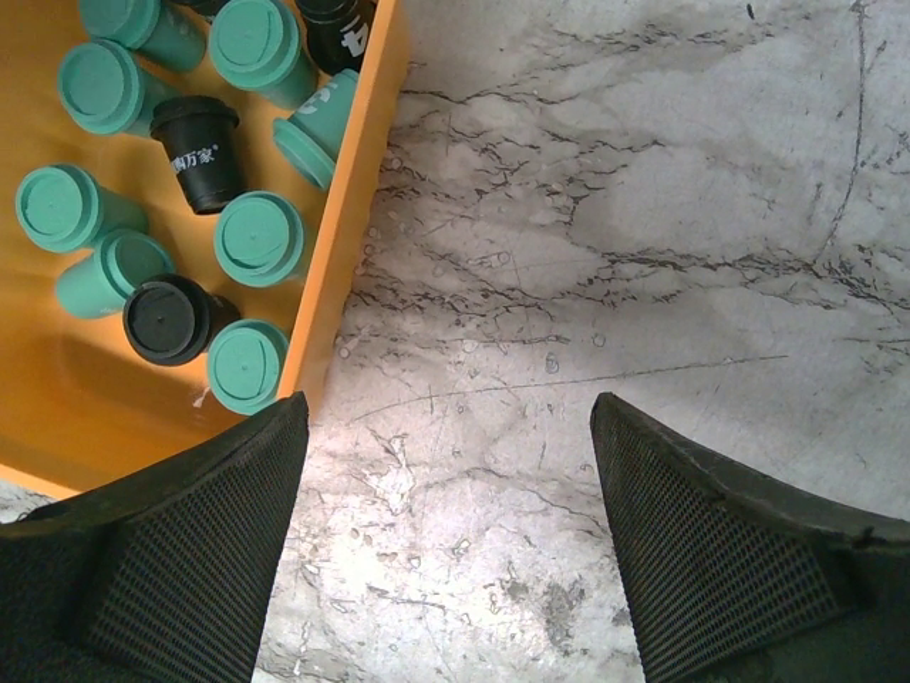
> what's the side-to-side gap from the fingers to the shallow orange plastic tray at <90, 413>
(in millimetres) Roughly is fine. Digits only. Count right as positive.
-164
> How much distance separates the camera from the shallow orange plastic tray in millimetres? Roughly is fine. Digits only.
255
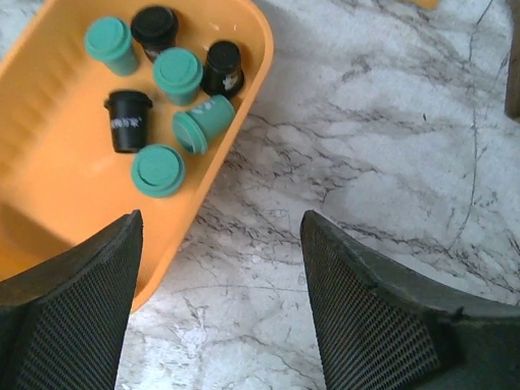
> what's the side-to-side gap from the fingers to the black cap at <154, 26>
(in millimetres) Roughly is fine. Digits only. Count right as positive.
-49
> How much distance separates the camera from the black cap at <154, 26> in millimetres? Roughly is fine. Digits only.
296
